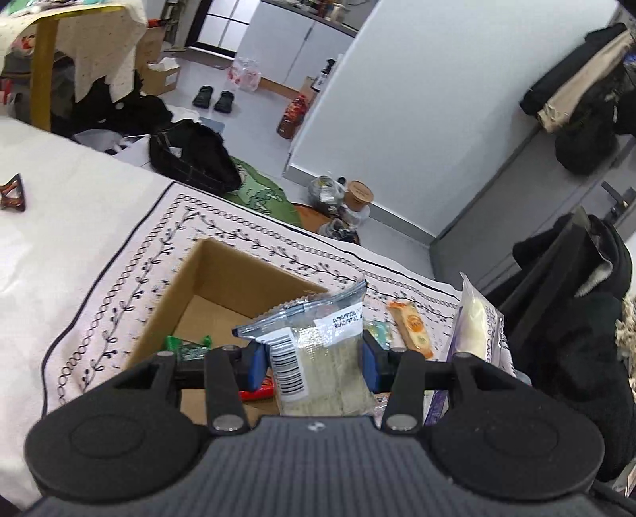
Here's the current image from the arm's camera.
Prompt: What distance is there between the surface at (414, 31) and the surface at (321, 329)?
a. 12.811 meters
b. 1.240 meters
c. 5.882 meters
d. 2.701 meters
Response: b

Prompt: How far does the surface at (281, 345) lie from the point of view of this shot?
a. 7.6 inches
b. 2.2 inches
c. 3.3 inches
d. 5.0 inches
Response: d

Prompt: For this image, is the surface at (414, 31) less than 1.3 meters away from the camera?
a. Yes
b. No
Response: a

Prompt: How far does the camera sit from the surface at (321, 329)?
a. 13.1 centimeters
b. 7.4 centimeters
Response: a

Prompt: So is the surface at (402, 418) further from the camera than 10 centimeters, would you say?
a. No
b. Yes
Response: a

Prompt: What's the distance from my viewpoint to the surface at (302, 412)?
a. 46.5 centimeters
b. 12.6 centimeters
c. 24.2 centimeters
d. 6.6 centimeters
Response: b

